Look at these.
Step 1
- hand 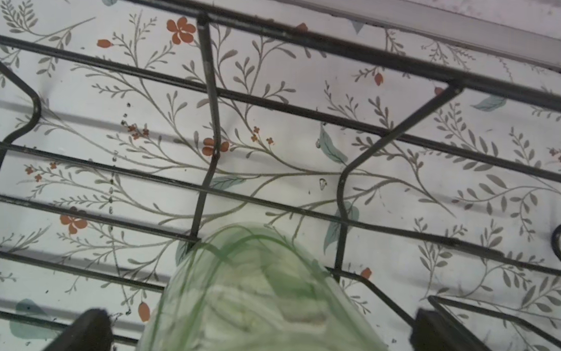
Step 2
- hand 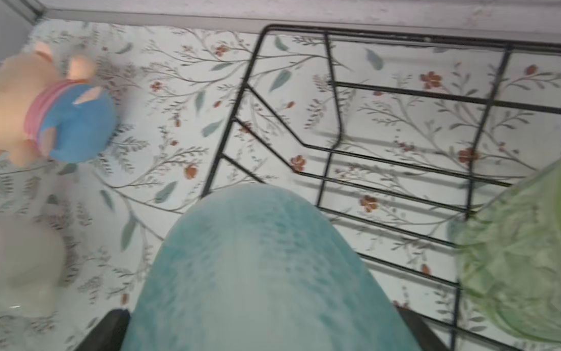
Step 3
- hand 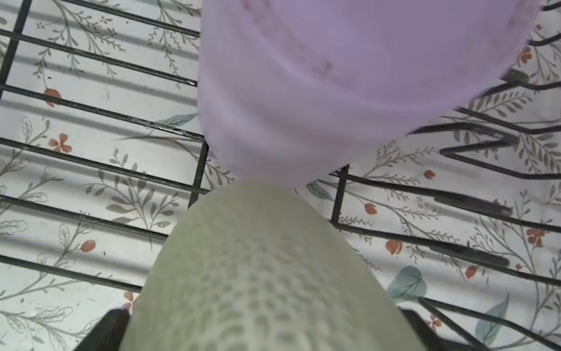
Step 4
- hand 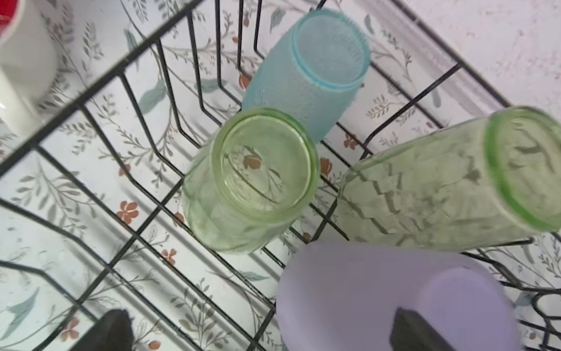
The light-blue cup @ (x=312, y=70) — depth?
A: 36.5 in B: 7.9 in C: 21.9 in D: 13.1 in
B
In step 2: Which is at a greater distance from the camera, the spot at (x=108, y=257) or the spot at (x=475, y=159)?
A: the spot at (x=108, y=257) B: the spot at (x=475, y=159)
A
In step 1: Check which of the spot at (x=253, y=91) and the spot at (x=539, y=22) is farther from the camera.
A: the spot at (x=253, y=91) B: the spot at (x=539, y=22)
B
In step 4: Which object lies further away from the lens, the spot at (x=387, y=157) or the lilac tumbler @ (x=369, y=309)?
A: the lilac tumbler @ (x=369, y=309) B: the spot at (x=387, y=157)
B
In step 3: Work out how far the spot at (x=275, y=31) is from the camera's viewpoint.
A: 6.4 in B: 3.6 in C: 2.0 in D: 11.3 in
C
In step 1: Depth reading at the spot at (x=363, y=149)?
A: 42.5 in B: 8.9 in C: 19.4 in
B
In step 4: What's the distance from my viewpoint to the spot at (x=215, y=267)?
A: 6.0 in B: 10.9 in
B
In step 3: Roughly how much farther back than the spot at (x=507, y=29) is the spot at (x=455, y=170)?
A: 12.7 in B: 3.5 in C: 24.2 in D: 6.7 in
D
